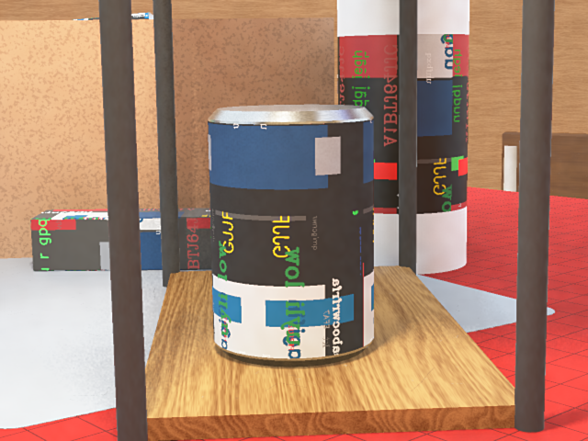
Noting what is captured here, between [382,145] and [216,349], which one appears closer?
[216,349]

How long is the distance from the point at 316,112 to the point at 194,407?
131mm

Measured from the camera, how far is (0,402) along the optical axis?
42.9 centimetres

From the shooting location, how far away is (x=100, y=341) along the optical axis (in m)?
0.52

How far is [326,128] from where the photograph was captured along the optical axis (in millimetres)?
426

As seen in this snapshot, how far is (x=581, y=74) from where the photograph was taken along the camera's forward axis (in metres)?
3.77

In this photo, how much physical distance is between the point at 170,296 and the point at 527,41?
28.4 cm

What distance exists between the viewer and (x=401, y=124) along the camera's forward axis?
2.092 feet

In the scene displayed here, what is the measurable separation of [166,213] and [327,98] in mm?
179

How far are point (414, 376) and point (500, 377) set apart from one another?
0.04 m

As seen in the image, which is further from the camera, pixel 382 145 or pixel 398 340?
pixel 382 145

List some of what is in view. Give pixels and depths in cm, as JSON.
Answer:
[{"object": "can", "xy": [292, 232], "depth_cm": 42.9}]

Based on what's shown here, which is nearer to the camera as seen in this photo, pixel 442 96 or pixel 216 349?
pixel 216 349

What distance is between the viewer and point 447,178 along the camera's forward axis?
66.9 centimetres

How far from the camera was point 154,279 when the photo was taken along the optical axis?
66.6 cm

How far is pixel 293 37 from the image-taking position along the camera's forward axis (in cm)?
74.3

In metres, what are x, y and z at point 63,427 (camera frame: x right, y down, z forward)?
(-0.090, 0.081, 0.399)

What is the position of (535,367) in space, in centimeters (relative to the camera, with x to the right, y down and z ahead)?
(9.0, 5.5, 38.2)
